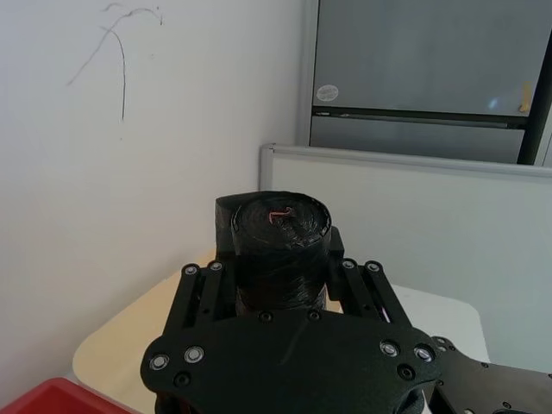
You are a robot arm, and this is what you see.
**Question:** Please tell me the depth of the point at (x=473, y=335) as seen from the camera. I need it in millimetres. No need to be exact.
**Answer:** 571 mm

**Question:** Determine whether the point at (x=473, y=138) is positioned farther from the camera than the point at (x=182, y=222). (yes/no)
**Answer:** Yes

**Question:** how much further back is the point at (x=349, y=116) compared to the point at (x=256, y=94)
I need it in millimetres. No need to be exact.
**Answer:** 301 mm

**Question:** Give me the range from the camera to the point at (x=305, y=80). I need it in millimetres. No need to be exact.
**Answer:** 1105 mm

**Question:** So is the point at (x=266, y=363) further from the camera than 49 mm, would you say? (yes/no)
**Answer:** Yes

**Question:** Can you measure the point at (x=305, y=80) to the point at (x=349, y=116) (millimetres)? No need to be exact.
**Answer:** 187 mm

